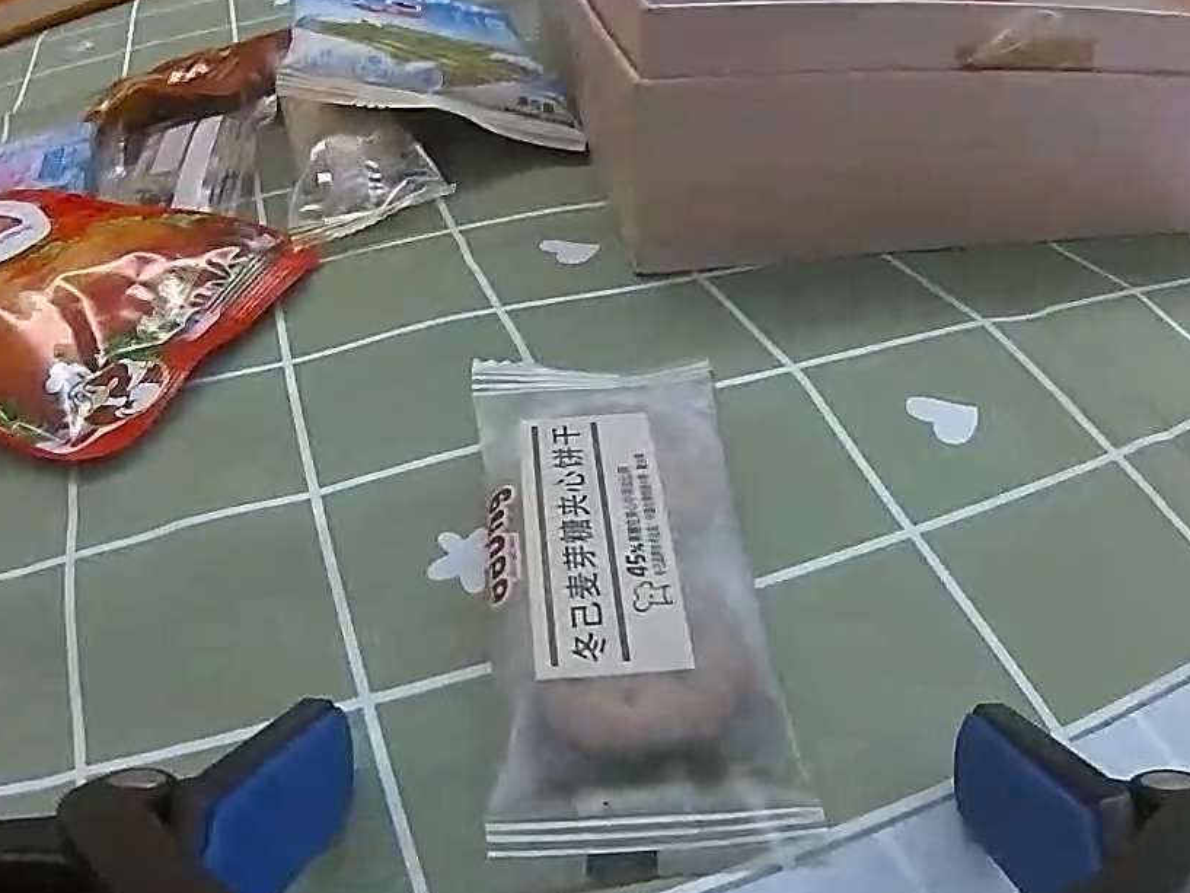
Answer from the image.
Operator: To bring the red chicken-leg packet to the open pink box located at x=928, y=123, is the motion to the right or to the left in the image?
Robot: right
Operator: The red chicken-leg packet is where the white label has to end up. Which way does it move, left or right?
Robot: left
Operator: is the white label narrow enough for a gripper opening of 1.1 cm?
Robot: no
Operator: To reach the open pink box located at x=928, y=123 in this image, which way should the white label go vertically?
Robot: up
